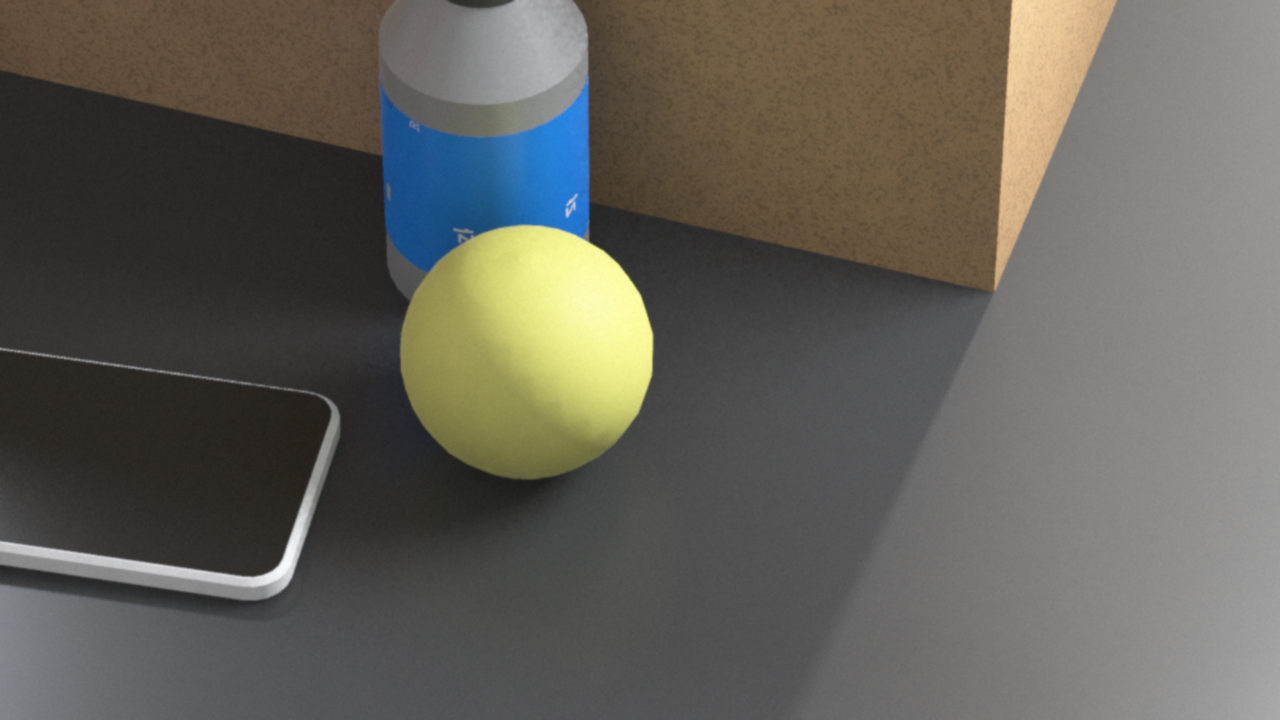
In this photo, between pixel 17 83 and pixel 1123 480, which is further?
pixel 17 83

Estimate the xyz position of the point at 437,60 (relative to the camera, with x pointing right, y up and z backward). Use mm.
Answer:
(-54, 79, -1471)

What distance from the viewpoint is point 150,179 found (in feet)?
5.15

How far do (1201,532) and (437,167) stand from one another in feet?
0.74

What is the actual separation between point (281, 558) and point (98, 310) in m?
0.12

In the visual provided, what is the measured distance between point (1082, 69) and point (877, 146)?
0.11 metres

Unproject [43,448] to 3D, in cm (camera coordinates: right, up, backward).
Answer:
(-15.8, -2.3, -147.9)

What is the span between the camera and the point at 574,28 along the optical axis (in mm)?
1485

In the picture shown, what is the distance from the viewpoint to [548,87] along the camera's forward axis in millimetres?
1475

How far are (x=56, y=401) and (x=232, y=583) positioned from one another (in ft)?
0.27

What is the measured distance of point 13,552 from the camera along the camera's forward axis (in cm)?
145.3

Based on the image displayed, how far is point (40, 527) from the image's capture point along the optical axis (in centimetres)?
145.7

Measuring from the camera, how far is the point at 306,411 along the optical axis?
4.885 ft

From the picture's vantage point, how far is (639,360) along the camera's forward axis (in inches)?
57.26

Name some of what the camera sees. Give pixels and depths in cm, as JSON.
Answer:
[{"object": "ball", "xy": [526, 352], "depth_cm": 143.6}]

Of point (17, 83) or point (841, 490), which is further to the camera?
point (17, 83)

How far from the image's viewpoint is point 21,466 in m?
1.47

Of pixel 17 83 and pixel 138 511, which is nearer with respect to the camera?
pixel 138 511
